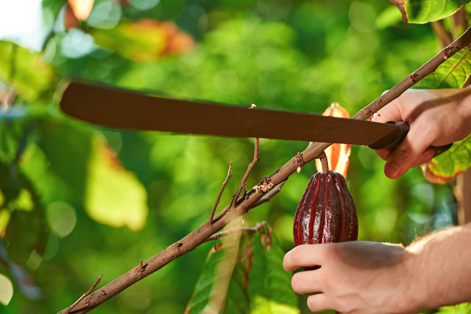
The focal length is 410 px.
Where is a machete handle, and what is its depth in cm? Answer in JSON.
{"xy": [400, 137], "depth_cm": 65.5}
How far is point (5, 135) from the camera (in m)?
0.953
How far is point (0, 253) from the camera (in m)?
0.953
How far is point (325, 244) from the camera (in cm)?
54.0
